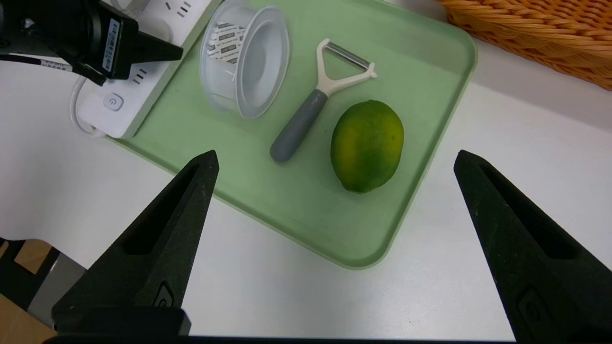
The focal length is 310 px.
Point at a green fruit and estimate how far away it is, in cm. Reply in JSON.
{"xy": [368, 132], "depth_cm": 25.8}
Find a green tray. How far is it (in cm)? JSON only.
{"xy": [341, 222], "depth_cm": 31.3}
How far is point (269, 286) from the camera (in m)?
0.315
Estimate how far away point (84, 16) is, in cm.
24.4
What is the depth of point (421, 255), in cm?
29.8
